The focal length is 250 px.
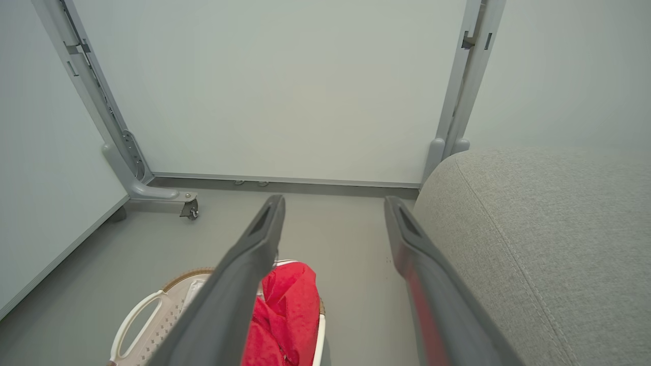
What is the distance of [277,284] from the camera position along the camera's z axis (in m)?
0.43

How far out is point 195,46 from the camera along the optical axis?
2.058 ft

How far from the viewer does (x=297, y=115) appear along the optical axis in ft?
2.32

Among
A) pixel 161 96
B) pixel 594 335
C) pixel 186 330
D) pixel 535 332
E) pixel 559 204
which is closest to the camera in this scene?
pixel 186 330

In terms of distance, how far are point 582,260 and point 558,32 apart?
0.58 m

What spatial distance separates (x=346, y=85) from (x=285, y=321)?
0.55 metres

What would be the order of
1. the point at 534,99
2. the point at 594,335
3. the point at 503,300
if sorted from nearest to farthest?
1. the point at 594,335
2. the point at 503,300
3. the point at 534,99

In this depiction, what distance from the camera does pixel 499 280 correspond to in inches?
10.20

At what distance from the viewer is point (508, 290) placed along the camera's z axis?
0.812 feet

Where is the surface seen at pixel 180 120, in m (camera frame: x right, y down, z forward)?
(-0.437, -0.185, 0.751)

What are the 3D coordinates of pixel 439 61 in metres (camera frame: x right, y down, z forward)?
(0.276, -0.290, 0.596)

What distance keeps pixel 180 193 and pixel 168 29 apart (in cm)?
45.6

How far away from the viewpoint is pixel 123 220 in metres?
0.80

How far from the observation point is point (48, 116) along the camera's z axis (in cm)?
53.2

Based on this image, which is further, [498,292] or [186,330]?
[498,292]

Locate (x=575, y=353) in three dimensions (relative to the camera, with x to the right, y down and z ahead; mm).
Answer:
(198, 136, 183)

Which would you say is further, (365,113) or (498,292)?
(365,113)

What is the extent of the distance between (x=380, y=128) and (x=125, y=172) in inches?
29.79

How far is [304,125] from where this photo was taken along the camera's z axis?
0.72m

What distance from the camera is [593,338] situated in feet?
0.60

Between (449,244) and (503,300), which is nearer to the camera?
(503,300)

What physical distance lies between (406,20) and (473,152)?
0.34 meters

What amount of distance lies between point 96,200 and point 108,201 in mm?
32
